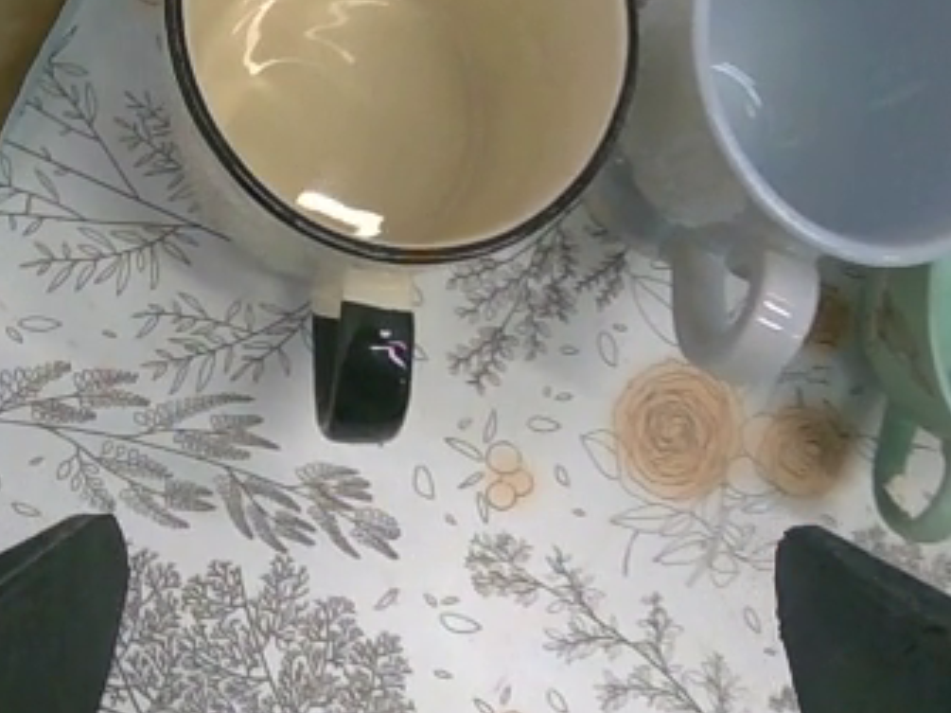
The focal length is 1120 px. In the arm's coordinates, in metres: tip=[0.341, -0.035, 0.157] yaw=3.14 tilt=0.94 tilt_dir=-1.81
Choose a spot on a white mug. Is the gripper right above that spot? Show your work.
White mug: at (850, 69)
Going straight down, the gripper lands at: (286, 497)
Gap right in the image ≈ 0.123 m
Gap up in the image ≈ 0.103 m
Image right, in the arm's axes = (cos(yaw), sin(yaw)) = (cos(3.14), sin(3.14)) = (-1.000, 0.002)
Image up, in the arm's axes = (-sin(yaw), cos(yaw)) = (-0.002, -1.000)
Move = gap right × image right + gap up × image up = 0.123 × (-1.000, 0.002) + 0.103 × (-0.002, -1.000) = (-0.123, -0.103) m
New position = tip + move = (0.341, -0.035) + (-0.123, -0.103) = (0.218, -0.138) m
Length of the move = √((-0.123)² + (-0.103)²) = 0.160 m
Lined up (within 0.02 m)? 0.160 ≥ 0.02, so no
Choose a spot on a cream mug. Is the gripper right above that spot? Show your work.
Cream mug: at (401, 7)
Going straight down, the gripper lands at: (286, 497)
Gap right in the image ≈ 0.022 m
Gap up in the image ≈ 0.119 m
Image right, in the arm's axes = (cos(yaw), sin(yaw)) = (cos(3.14), sin(3.14)) = (-1.000, 0.002)
Image up, in the arm's axes = (-sin(yaw), cos(yaw)) = (-0.002, -1.000)
Move = gap right × image right + gap up × image up = 0.022 × (-1.000, 0.002) + 0.119 × (-0.002, -1.000) = (-0.022, -0.119) m
New position = tip + move = (0.341, -0.035) + (-0.022, -0.119) = (0.319, -0.154) m
Length of the move = √((-0.022)² + (-0.119)²) = 0.121 m
Lined up (within 0.02 m)? 0.121 ≥ 0.02, so no
